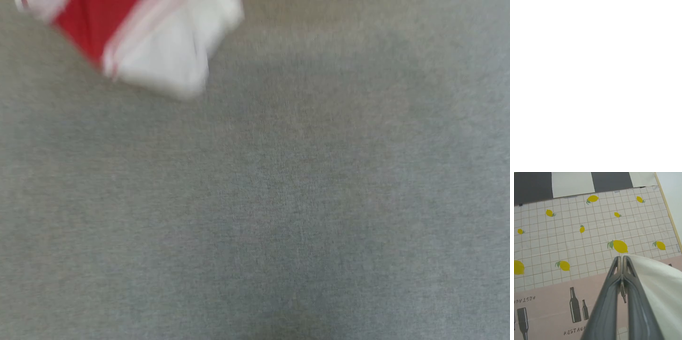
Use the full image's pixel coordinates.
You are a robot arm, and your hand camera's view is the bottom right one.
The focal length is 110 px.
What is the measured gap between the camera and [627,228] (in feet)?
2.461

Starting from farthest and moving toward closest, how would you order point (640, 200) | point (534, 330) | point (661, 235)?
point (640, 200)
point (661, 235)
point (534, 330)

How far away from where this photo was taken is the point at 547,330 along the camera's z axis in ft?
2.153

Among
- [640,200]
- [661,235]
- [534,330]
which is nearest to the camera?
[534,330]

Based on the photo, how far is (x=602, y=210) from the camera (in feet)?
2.577

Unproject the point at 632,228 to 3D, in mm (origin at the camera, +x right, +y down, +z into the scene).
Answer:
(235, -189, 748)

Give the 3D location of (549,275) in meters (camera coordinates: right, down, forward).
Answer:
(-0.281, 0.112, 0.719)

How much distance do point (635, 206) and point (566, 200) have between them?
1.601 feet

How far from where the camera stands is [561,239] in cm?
76.2

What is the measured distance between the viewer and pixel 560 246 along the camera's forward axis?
0.752 m

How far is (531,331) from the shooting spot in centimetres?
66.7

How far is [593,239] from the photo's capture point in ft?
2.456

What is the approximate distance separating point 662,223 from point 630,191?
1.121 feet

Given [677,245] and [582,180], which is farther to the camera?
[582,180]

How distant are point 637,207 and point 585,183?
420 millimetres

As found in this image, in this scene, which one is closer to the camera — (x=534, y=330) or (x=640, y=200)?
(x=534, y=330)

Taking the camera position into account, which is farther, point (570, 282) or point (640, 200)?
point (640, 200)

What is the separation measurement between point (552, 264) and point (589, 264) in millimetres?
222

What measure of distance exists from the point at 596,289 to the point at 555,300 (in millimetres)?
231

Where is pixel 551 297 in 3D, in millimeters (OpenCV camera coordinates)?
(-257, 229, 686)

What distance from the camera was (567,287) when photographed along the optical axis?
692mm

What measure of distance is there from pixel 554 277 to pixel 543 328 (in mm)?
276

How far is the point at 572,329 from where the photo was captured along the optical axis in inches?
25.19
